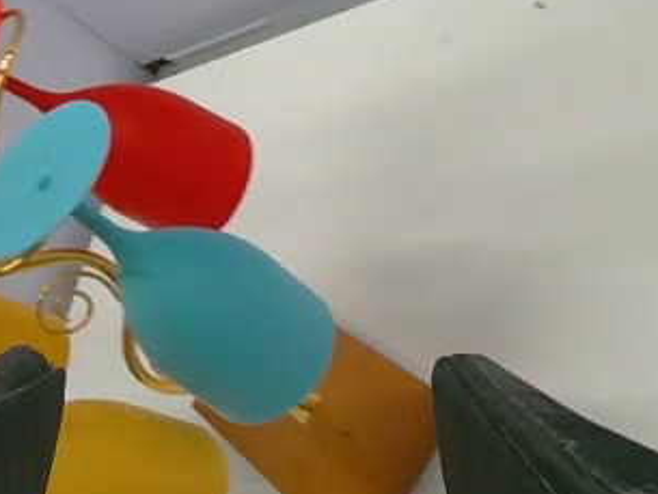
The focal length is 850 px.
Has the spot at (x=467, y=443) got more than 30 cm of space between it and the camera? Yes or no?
no

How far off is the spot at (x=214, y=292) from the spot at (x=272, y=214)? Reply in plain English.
Approximately 38.2 cm.

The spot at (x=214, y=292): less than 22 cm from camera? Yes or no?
no

